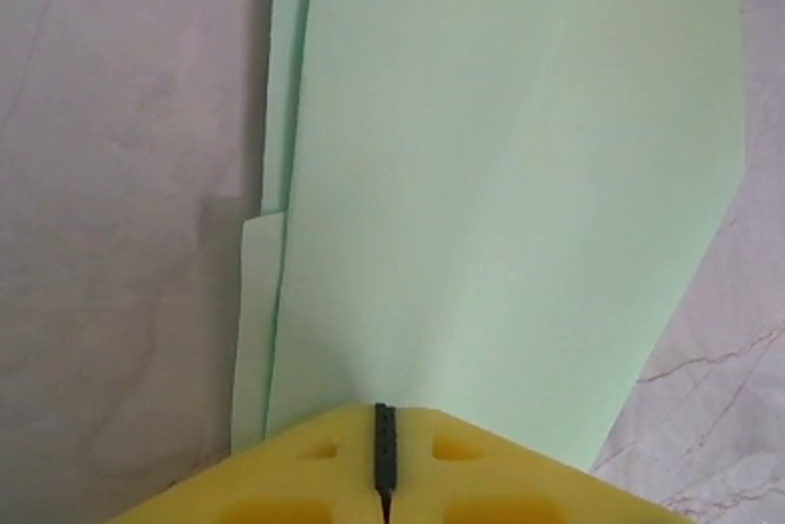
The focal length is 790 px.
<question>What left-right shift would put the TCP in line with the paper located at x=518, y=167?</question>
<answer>Right: 18 millimeters.</answer>
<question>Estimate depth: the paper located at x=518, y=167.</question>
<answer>~109 millimeters.</answer>
